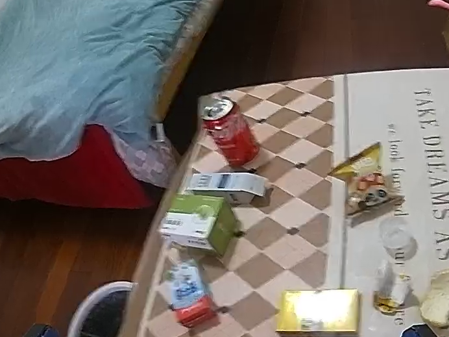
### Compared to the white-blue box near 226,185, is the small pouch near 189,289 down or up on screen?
down

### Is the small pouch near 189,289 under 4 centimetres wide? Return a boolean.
false

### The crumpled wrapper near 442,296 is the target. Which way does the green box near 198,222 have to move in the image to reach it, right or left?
right

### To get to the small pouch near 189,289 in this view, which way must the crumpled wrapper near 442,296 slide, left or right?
left

